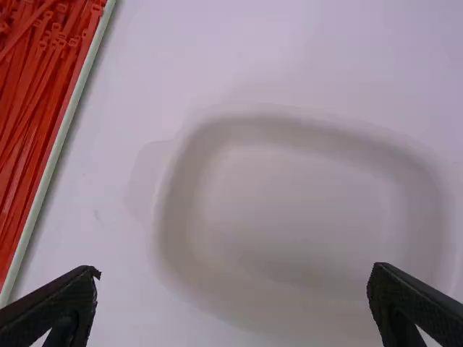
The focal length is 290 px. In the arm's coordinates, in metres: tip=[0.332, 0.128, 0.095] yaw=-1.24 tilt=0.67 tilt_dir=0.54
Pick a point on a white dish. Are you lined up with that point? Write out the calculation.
White dish: pixel (283, 202)
Going straight down, the gripper lands at: (262, 254)
Gap right in the picture ≈ 0.018 m
Gap up in the picture ≈ 0.041 m
Picture right, in the arm's axes = (cos(yaw), sin(yaw)) = (cos(-1.24), sin(-1.24)) = (0.325, -0.946)
Picture up, in the arm's axes = (-sin(yaw), cos(yaw)) = (0.946, 0.325)
Move = gap right × picture right + gap up × picture up = 0.018 × (0.325, -0.946) + 0.041 × (0.946, 0.325) = (0.045, -0.004) m
Target = tip + move = (0.332, 0.128) + (0.045, -0.004) = (0.377, 0.124) m
Distance to move = √(0.045² + (-0.004)²) = 0.045 m
Lined up (within 0.02 m)? 0.045 ≥ 0.02, so no
